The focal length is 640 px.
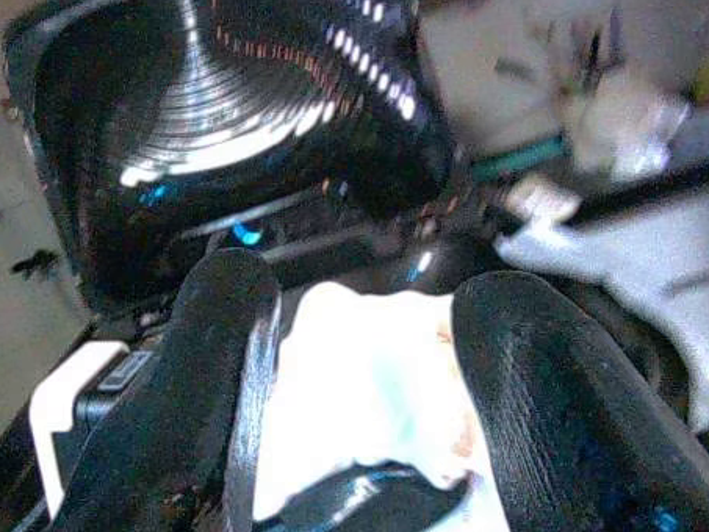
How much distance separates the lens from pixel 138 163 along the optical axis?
0.715 metres

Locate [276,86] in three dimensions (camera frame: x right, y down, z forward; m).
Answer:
(-0.091, -0.205, 0.713)

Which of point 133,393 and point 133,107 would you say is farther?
point 133,107

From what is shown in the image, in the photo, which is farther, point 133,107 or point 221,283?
point 133,107

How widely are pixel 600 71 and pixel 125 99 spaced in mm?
962

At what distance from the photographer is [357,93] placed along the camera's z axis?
71.1 centimetres

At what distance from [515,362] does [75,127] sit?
0.746 m

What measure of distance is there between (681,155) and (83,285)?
100.5cm

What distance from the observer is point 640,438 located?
64 millimetres

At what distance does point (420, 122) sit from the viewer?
70.9 centimetres

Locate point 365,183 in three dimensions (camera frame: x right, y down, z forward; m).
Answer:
(0.011, -0.095, 0.730)

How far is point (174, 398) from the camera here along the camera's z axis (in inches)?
2.54

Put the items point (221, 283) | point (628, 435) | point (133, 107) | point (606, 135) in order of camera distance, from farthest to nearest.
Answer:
1. point (606, 135)
2. point (133, 107)
3. point (221, 283)
4. point (628, 435)

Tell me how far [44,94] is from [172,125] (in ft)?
0.532

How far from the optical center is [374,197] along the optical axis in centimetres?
73.5

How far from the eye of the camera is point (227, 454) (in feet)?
0.204

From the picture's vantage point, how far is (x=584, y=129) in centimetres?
124.5

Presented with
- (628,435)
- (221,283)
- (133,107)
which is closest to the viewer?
(628,435)

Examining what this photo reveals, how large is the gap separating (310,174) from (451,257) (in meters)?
0.185

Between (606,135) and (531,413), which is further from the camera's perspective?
(606,135)

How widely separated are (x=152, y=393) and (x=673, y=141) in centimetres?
128.7

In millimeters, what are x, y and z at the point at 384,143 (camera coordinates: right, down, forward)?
(32, -140, 717)

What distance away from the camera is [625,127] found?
1.185m
